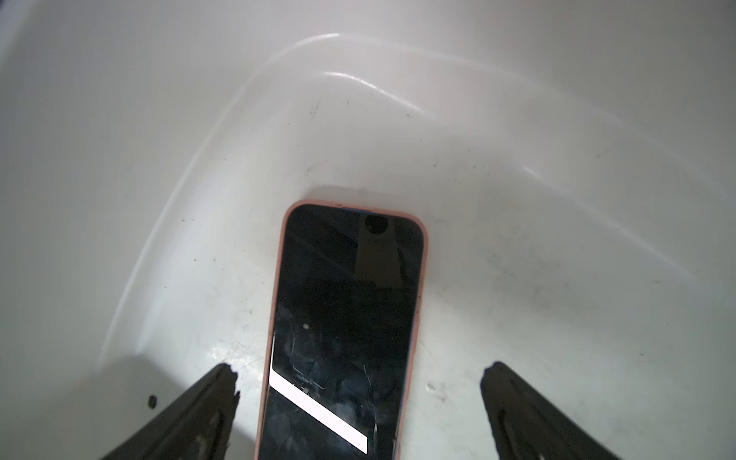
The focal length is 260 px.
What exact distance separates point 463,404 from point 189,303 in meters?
0.161

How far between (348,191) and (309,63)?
0.069 metres

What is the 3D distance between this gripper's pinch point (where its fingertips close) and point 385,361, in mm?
44

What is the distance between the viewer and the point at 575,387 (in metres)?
0.136

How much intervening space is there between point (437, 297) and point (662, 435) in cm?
13.3

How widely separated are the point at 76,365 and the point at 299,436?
14.0 cm

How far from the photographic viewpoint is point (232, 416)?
0.302 feet

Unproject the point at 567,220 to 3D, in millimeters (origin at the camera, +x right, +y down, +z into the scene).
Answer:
(108, -4, 134)

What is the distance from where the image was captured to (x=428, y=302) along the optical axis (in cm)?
14.0

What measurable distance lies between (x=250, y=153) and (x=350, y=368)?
12.1 centimetres

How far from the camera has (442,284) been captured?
13.9 centimetres

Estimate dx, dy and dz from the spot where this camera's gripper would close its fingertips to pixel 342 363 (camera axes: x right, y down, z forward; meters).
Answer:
(-0.011, 0.016, 0.041)

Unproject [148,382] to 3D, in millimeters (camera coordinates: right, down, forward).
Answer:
(-125, 84, 151)

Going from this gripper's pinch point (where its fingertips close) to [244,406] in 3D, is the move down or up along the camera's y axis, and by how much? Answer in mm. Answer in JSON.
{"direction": "down", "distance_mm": 43}

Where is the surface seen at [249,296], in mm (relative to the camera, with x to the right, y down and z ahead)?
(-63, 35, 145)

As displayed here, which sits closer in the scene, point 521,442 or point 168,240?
point 521,442

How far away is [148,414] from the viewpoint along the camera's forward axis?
0.152 meters

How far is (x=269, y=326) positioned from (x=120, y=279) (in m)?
0.092

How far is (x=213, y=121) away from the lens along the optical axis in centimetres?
14.5

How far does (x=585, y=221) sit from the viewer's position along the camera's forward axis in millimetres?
134

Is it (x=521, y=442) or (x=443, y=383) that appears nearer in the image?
(x=521, y=442)

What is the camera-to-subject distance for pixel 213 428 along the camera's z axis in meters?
0.082

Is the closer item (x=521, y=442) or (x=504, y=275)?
(x=521, y=442)

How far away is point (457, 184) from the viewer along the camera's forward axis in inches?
5.35

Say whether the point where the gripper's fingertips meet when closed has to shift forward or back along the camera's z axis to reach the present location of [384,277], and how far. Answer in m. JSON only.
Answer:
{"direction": "forward", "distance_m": 0.039}
